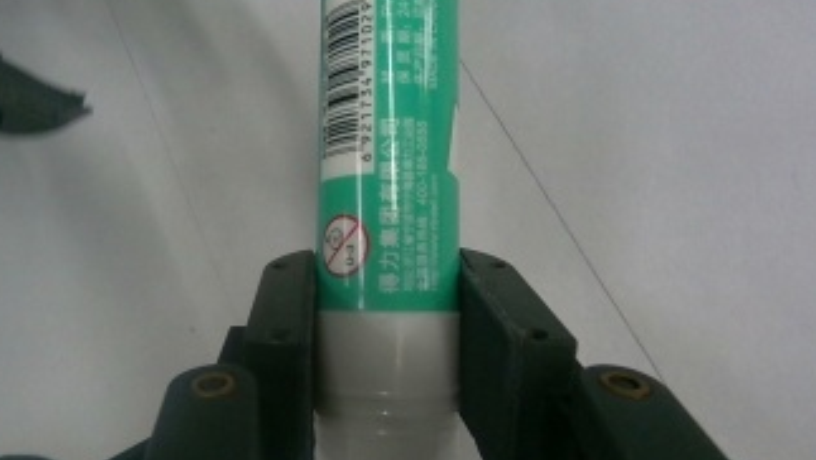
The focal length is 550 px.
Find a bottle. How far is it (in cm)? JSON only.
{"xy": [390, 21], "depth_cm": 7.4}
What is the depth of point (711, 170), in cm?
13.9
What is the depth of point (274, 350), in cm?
6.8
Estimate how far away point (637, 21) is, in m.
0.151
